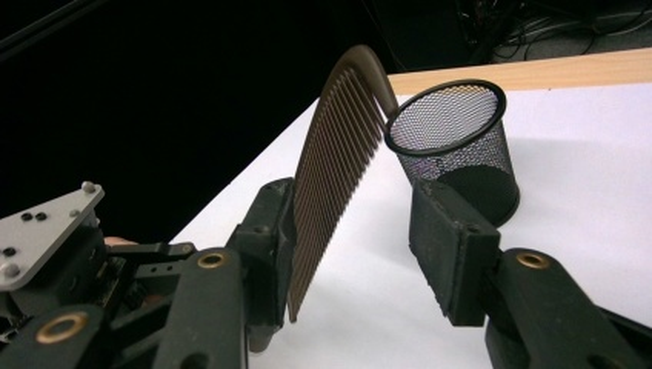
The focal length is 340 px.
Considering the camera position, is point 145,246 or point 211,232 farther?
point 211,232

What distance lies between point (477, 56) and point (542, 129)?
1.443 metres

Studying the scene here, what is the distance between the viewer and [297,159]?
51.6 centimetres

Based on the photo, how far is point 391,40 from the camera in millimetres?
1540

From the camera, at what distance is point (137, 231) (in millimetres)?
1148

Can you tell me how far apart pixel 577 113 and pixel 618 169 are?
83 mm

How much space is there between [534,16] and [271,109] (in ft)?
4.780

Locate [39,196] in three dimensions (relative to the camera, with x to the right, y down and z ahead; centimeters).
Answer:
(-81.8, 3.5, 94.8)

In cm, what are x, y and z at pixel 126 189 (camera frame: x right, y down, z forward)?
(-65.7, 2.0, 110.1)

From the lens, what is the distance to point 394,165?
1.290ft

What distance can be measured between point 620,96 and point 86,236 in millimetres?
432

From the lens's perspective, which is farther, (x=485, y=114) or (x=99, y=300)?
(x=485, y=114)

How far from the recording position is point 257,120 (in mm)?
1405

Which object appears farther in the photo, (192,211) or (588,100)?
(192,211)

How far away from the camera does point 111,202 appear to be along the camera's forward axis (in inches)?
42.40

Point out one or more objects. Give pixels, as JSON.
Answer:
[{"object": "comb", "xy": [334, 177]}]

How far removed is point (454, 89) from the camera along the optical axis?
0.897 ft

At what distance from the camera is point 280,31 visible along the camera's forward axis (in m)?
1.398
